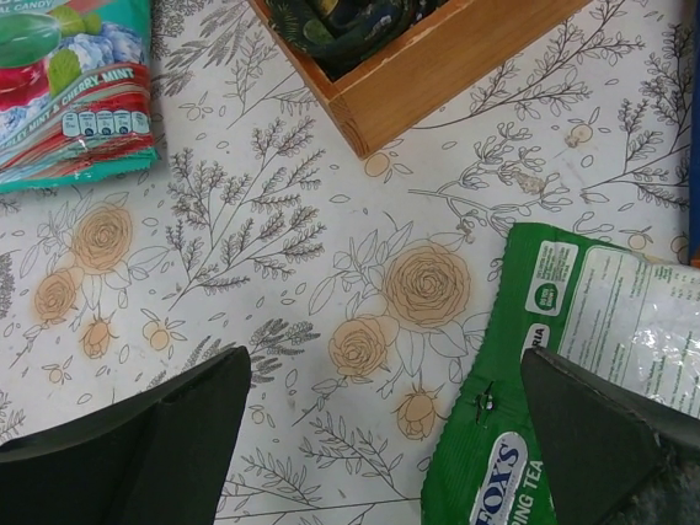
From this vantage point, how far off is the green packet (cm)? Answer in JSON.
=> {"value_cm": 16.0}
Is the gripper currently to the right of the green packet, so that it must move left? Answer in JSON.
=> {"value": false}
